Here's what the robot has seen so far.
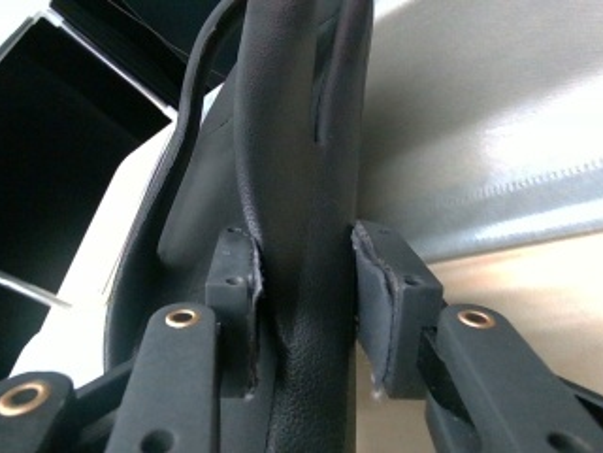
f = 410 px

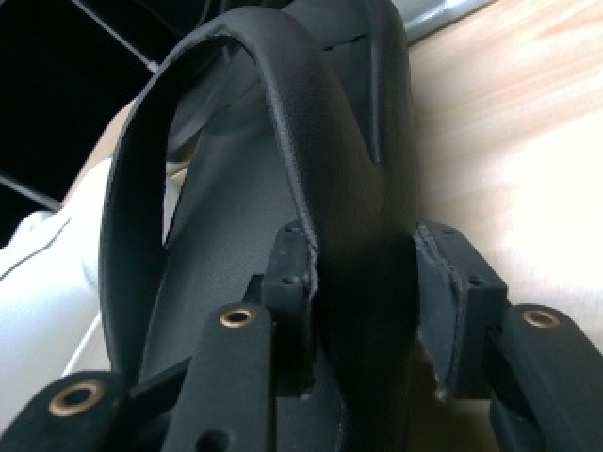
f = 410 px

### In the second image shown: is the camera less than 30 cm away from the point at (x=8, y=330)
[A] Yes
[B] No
A

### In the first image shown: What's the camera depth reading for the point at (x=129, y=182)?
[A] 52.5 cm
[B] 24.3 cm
A

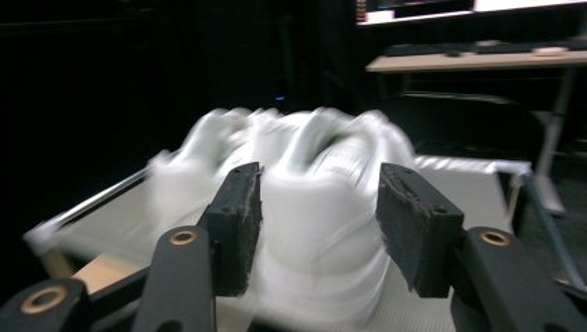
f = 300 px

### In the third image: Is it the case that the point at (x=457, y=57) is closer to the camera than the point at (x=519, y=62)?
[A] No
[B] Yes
A

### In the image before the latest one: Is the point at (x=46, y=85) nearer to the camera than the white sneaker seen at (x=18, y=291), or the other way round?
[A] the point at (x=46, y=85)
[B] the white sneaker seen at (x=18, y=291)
B

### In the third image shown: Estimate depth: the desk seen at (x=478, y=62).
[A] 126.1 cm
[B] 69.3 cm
A

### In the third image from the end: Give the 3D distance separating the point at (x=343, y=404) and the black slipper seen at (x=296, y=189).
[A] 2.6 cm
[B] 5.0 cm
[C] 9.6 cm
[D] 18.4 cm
B

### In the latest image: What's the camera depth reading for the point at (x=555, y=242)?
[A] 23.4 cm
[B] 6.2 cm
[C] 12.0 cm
A

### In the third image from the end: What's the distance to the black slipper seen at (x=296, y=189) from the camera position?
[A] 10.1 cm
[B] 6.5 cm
A

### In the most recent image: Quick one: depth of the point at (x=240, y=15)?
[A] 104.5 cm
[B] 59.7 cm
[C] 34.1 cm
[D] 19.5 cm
A

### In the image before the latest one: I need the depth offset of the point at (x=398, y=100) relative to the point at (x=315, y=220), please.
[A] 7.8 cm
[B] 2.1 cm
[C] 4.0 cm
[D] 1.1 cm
C

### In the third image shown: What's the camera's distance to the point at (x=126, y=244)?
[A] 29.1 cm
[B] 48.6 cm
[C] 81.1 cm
A

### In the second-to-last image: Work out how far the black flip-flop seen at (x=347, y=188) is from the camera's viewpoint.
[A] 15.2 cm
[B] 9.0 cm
B

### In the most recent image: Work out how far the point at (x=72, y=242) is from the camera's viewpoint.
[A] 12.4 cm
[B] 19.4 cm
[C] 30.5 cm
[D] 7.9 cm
C

